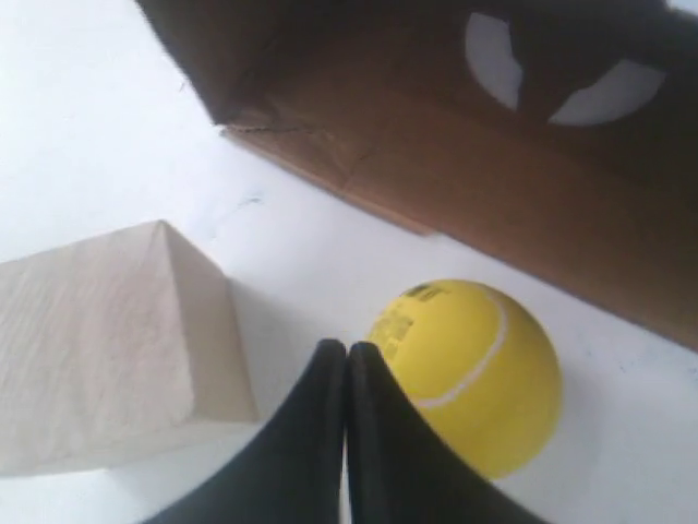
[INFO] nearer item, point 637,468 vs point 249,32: point 637,468
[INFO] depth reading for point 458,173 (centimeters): 21.6
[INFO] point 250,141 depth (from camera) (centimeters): 23.0
